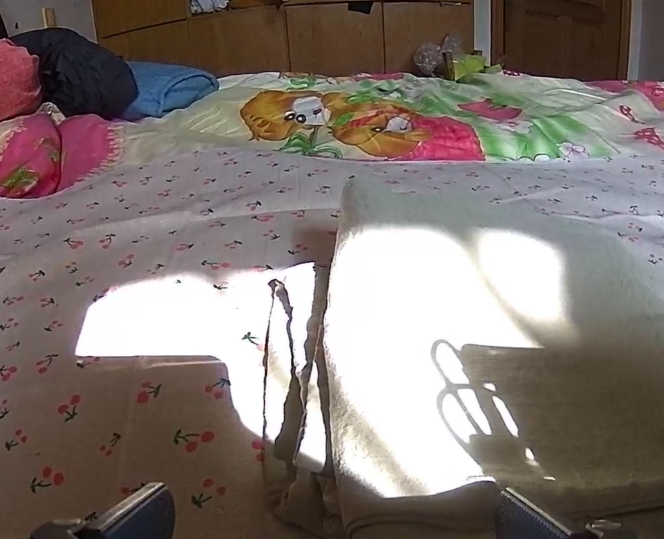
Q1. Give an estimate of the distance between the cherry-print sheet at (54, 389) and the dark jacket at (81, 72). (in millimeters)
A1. That's roughly 727 millimeters.

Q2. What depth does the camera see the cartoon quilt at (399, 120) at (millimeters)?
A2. 678 millimeters or so.

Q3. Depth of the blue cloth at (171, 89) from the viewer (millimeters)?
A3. The blue cloth at (171, 89) sits about 896 millimeters away.

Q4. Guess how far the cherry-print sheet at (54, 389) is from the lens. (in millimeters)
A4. Somewhere near 239 millimeters.

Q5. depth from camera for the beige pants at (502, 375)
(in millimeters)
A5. 201 millimeters from the camera.

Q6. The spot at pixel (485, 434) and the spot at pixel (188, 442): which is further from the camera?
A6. the spot at pixel (188, 442)

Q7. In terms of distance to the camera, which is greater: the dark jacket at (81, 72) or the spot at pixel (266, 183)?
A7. That would be the dark jacket at (81, 72).

